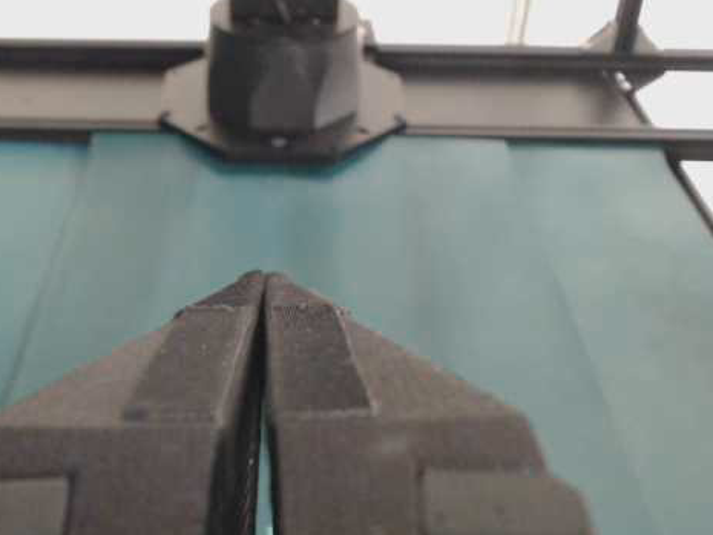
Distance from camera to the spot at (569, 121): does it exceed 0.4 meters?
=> yes
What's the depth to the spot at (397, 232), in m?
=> Somewhere near 0.589 meters.
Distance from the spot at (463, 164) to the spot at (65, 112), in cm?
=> Somewhere around 29.8 centimeters.
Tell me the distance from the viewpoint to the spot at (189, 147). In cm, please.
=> Looks like 67.1 centimeters.
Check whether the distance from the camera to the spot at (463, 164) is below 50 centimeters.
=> no
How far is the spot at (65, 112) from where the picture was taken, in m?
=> I'd say 0.716 meters.
